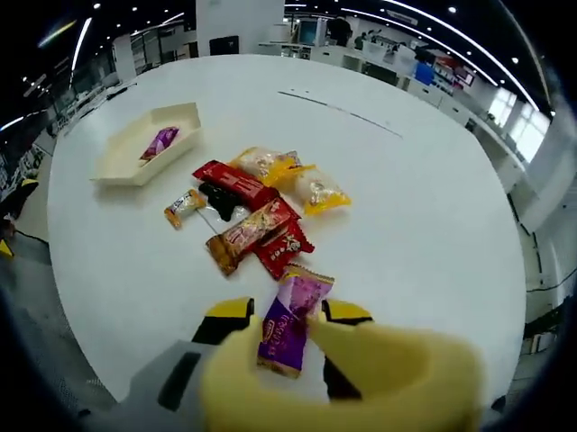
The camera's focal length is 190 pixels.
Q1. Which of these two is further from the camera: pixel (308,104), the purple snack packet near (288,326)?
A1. pixel (308,104)

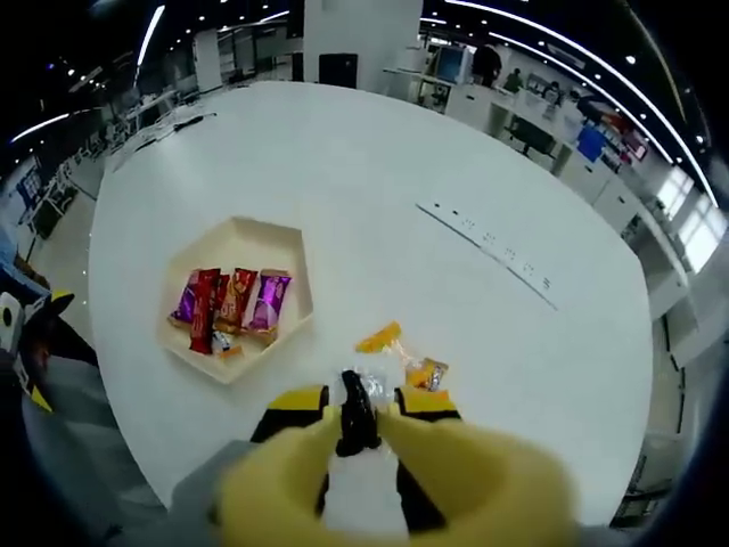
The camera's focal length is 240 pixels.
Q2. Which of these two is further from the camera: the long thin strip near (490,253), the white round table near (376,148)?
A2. the white round table

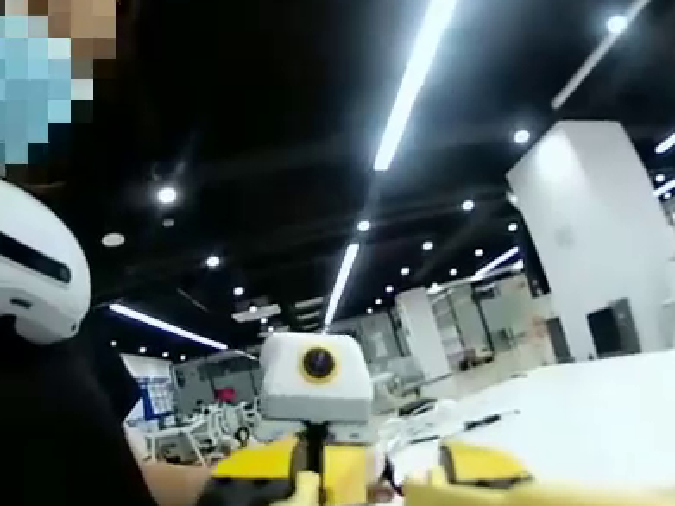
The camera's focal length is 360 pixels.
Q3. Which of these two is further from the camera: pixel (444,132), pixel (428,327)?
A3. pixel (428,327)

